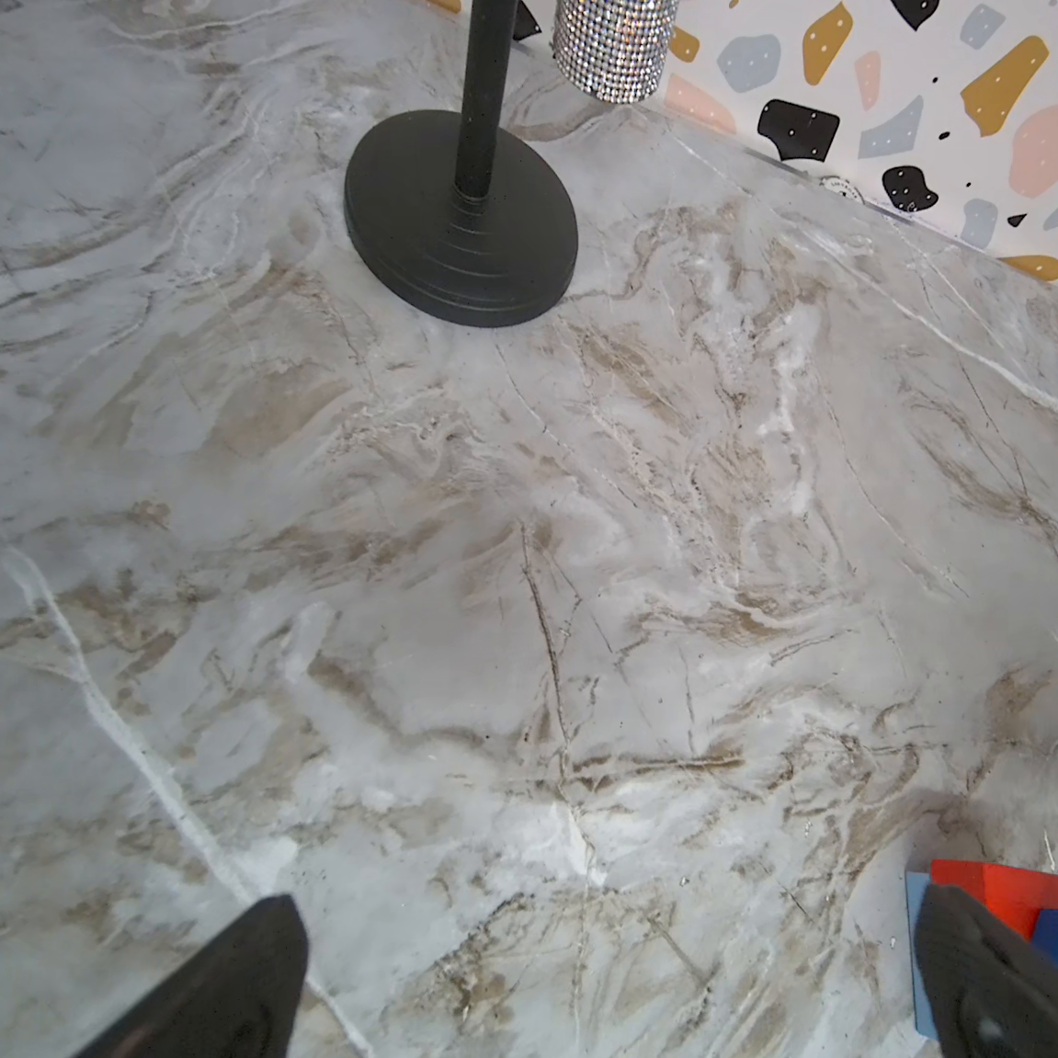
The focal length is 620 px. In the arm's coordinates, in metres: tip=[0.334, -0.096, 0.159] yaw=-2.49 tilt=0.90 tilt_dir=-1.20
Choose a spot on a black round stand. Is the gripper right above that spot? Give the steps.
Black round stand: pixel (457, 204)
Going straight down, the gripper lands at: (473, 886)
Error right in the image ≈ -0.034 m
Error up in the image ≈ 0.280 m
Image right, in the arm's axes = (cos(yaw), sin(yaw)) = (cos(-2.49), sin(-2.49)) = (-0.795, -0.606)
Image up, in the arm's axes = (-sin(yaw), cos(yaw)) = (0.606, -0.795)
Move = error right × image right + error up × image up = -0.034 × (-0.795, -0.606) + 0.280 × (0.606, -0.795) = (0.197, -0.202) m
Target = tip + move = (0.334, -0.096) + (0.197, -0.202) = (0.531, -0.298) m
Distance to move = √(0.197² + (-0.202)²) = 0.282 m
Lined up (within 0.02 m)? 0.282 ≥ 0.02, so no
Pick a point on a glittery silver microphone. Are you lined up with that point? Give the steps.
Glittery silver microphone: pixel (604, 71)
Going straight down, the gripper lands at: (473, 886)
Error right in the image ≈ 0.008 m
Error up in the image ≈ 0.243 m
Image right, in the arm's axes = (cos(yaw), sin(yaw)) = (cos(-2.49), sin(-2.49)) = (-0.795, -0.606)
Image up, in the arm's axes = (-sin(yaw), cos(yaw)) = (0.606, -0.795)
Move = error right × image right + error up × image up = 0.008 × (-0.795, -0.606) + 0.243 × (0.606, -0.795) = (0.141, -0.198) m
Target = tip + move = (0.334, -0.096) + (0.141, -0.198) = (0.475, -0.294) m
Distance to move = √(0.141² + (-0.198)²) = 0.243 m
Lined up (within 0.02 m)? 0.243 ≥ 0.02, so no
